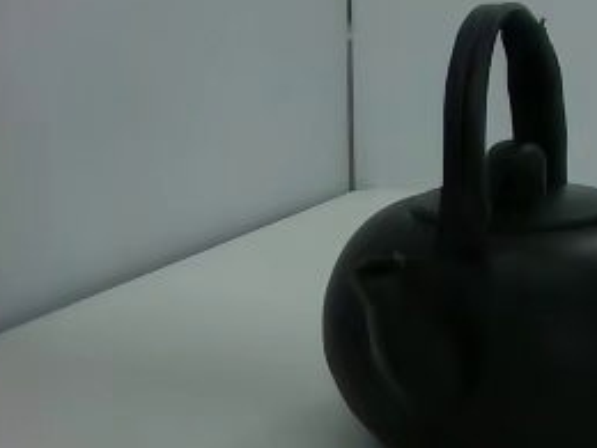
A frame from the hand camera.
teapot (x, y) = (520,304)
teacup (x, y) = Not in frame.
handle in view = True.
